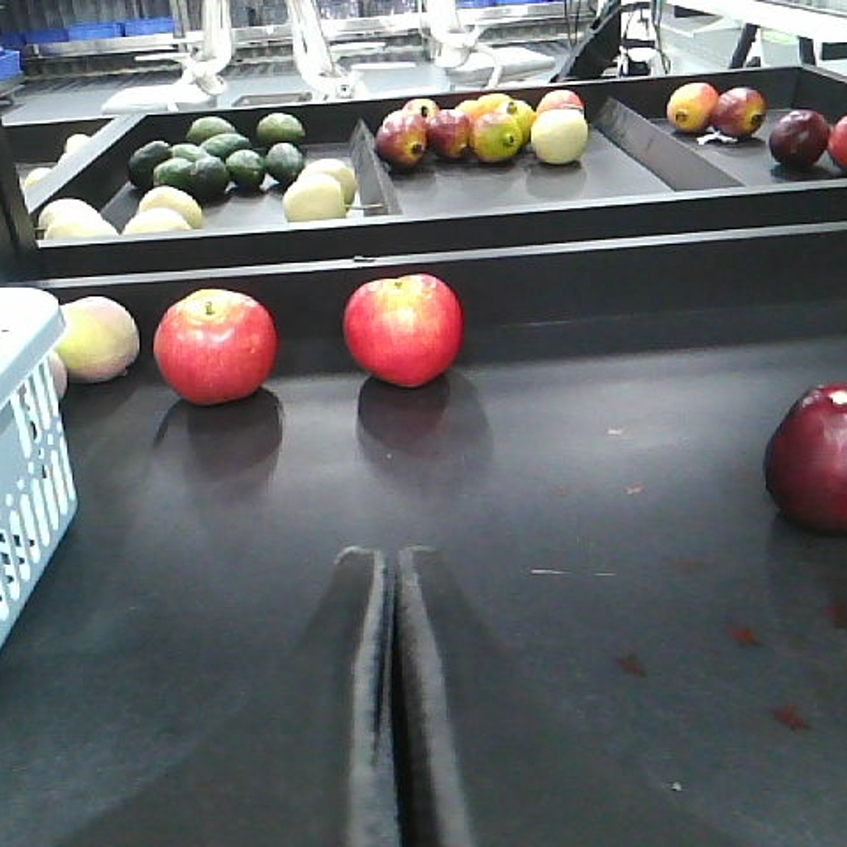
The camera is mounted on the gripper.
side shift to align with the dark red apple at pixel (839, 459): 25.6 cm right
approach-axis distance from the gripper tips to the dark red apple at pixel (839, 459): 34.2 cm
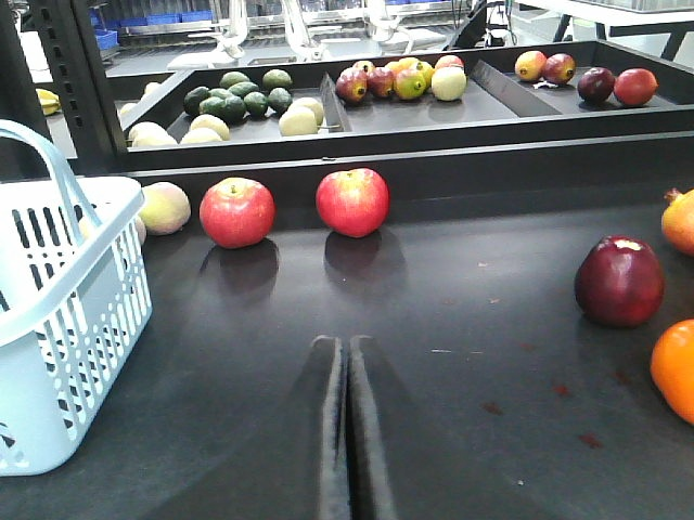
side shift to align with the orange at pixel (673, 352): 25.8 cm right
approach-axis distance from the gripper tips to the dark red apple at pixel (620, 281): 34.2 cm
